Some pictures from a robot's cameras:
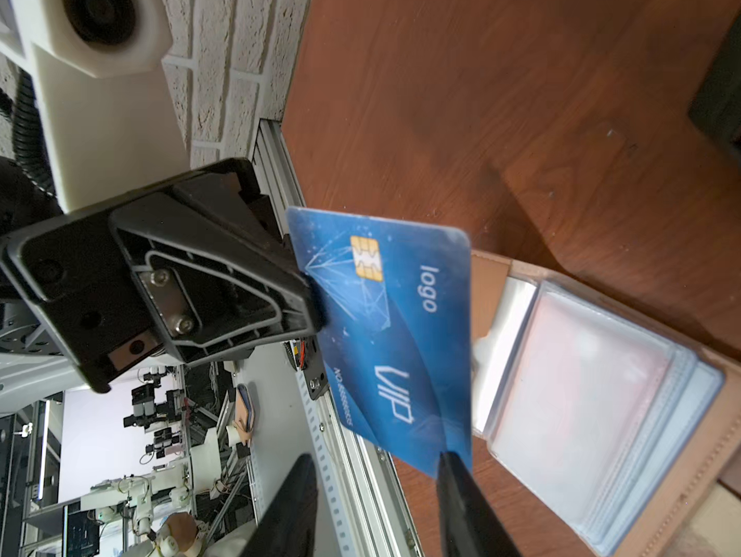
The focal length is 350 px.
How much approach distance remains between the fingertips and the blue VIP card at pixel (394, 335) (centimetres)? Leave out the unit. 2.2
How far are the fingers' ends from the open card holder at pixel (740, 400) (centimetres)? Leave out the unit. 12.7
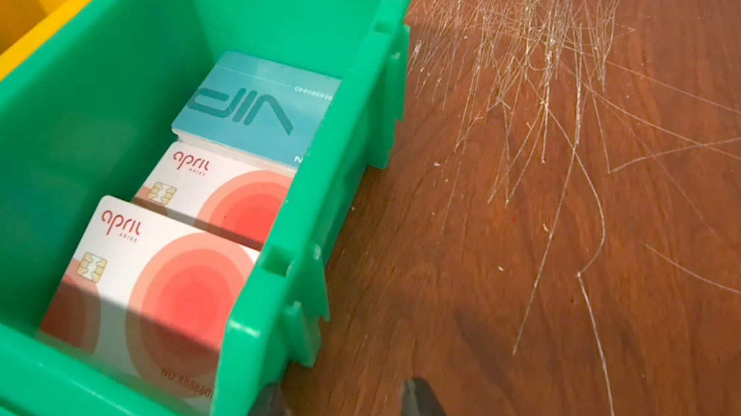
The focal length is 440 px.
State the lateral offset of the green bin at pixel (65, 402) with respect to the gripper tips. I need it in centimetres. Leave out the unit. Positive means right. -7.8
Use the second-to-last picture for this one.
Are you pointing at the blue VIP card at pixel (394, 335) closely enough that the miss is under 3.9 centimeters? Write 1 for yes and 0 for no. 1
